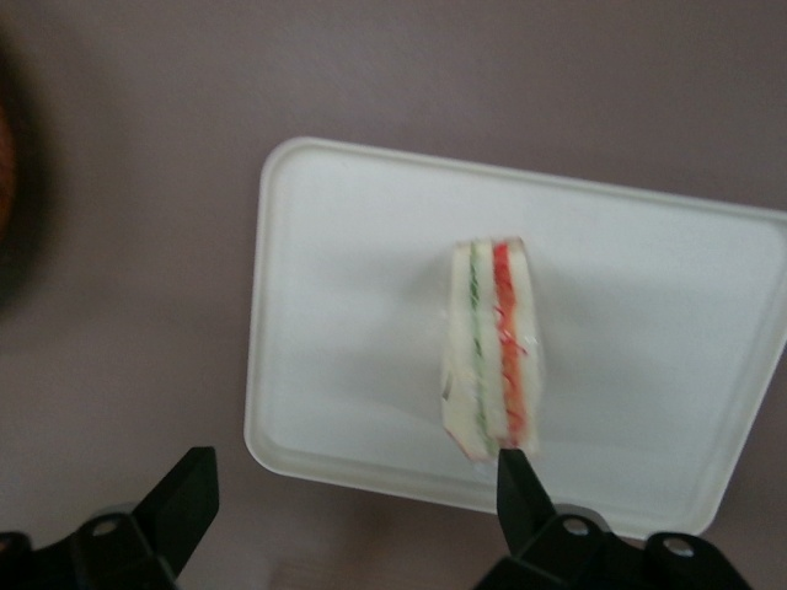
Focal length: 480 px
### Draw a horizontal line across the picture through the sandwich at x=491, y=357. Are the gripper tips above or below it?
below

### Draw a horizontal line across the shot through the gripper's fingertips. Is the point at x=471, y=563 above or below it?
below

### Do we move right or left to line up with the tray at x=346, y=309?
left

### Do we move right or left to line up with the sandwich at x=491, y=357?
right

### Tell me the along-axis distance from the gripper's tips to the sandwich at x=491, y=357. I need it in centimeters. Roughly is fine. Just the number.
12

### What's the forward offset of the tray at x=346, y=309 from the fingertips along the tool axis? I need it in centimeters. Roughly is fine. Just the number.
20

